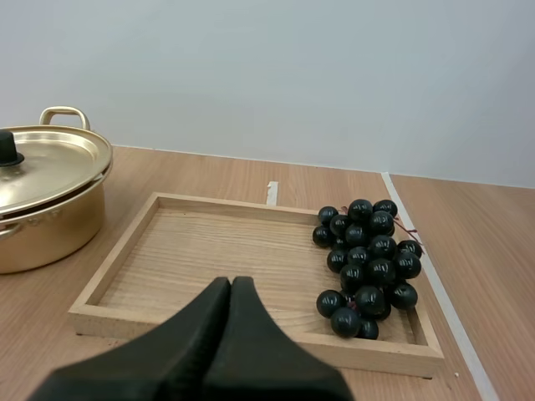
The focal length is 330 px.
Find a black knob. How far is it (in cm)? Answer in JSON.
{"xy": [10, 158], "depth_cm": 27.7}
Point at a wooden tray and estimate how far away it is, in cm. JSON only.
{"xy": [185, 241], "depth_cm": 31.6}
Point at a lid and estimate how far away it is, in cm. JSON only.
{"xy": [47, 160], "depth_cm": 29.2}
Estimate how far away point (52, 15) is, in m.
0.40
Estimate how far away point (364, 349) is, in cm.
21.9
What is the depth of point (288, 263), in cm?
30.3
